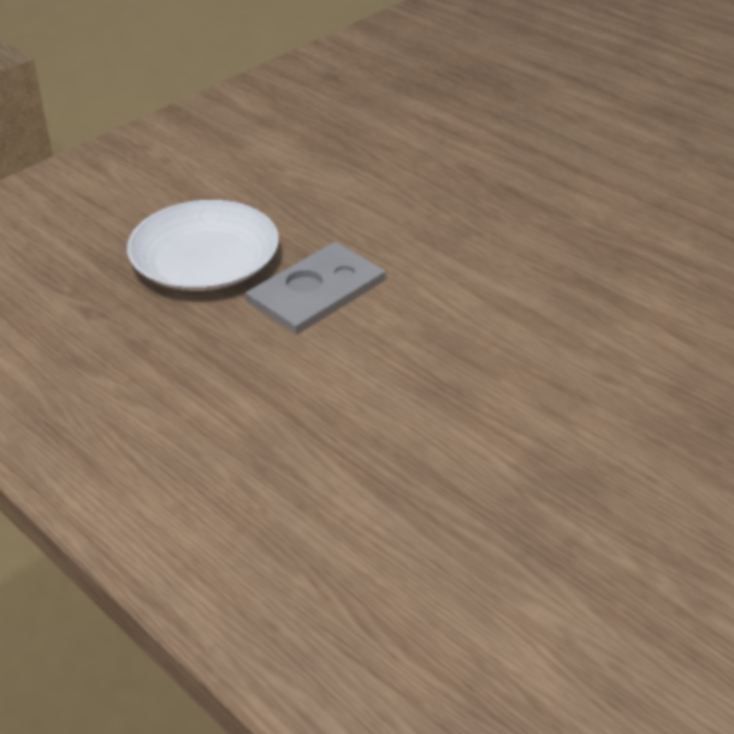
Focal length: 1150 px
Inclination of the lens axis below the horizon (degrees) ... 41
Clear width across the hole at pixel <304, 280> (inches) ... 1
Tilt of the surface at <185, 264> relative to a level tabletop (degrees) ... 0
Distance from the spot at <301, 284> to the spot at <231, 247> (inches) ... 3
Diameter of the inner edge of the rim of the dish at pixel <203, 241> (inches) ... 4
